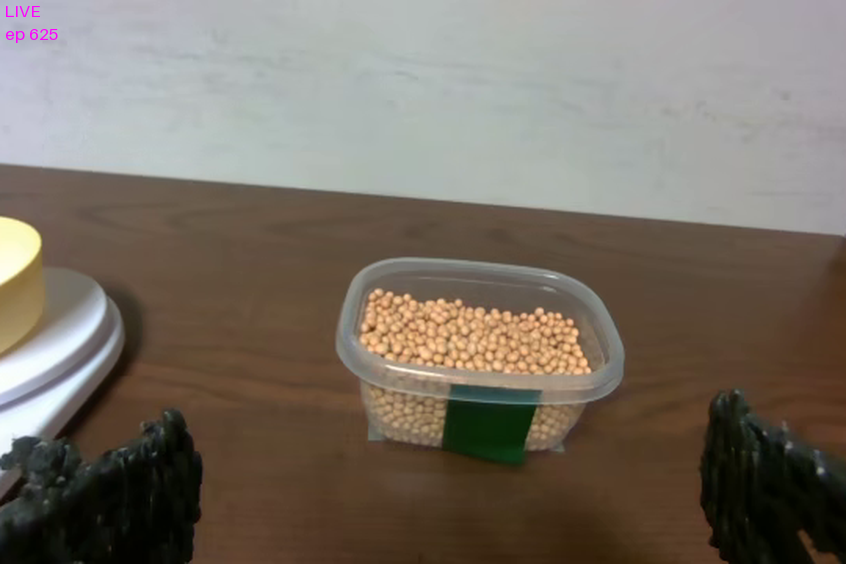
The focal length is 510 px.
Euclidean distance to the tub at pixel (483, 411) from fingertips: 17.8 cm
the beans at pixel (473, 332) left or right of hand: Right
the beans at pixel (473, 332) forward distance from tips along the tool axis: 19.5 cm
